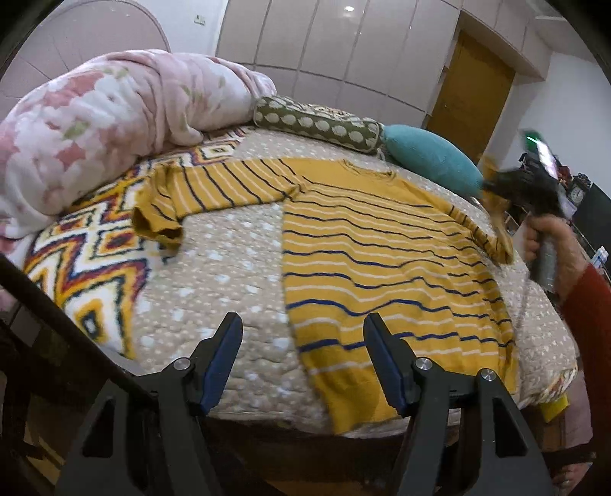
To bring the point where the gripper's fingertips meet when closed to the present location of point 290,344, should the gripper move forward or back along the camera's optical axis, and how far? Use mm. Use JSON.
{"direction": "forward", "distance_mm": 78}

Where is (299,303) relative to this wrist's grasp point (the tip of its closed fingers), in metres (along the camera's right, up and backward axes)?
(-0.003, -0.012, -0.100)

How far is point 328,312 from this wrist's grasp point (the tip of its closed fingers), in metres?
0.096

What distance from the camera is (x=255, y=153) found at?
0.515 metres

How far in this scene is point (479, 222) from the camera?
564mm

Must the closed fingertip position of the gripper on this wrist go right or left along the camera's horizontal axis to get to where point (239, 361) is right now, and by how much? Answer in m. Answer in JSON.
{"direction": "left", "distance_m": 0.055}

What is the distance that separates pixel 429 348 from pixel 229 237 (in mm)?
279

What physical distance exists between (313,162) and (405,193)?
234 mm

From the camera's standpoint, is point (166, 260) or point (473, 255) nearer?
point (166, 260)

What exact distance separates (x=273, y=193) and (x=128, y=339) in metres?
0.303

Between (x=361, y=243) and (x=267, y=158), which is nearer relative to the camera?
(x=361, y=243)

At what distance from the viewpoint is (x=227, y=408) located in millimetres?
162

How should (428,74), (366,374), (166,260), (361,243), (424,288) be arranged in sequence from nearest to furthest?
(366,374) < (166,260) < (424,288) < (361,243) < (428,74)

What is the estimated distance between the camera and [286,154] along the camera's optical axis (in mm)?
551

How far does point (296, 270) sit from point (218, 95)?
1.645ft

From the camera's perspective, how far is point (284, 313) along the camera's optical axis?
233 millimetres

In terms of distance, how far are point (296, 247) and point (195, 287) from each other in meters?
0.135

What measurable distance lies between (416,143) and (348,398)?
0.708 metres

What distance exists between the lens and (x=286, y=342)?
0.688ft

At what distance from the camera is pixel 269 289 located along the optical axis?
0.255 m

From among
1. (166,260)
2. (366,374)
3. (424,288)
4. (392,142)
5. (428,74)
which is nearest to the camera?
(366,374)

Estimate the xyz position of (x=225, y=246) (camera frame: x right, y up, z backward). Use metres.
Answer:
(-0.096, 0.013, -0.284)

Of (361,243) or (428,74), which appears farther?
(428,74)

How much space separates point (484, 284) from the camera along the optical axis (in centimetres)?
33.3

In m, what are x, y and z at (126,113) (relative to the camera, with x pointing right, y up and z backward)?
(-0.320, 0.258, -0.276)

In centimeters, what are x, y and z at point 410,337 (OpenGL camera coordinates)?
(11.5, -8.6, -22.4)

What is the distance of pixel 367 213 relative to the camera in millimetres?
403
